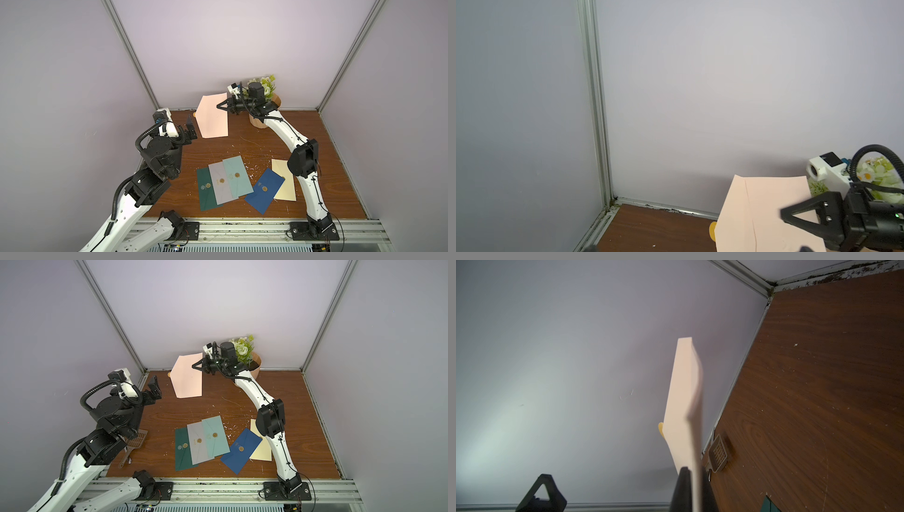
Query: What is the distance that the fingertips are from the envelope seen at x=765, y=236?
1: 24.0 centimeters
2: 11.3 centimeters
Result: 1
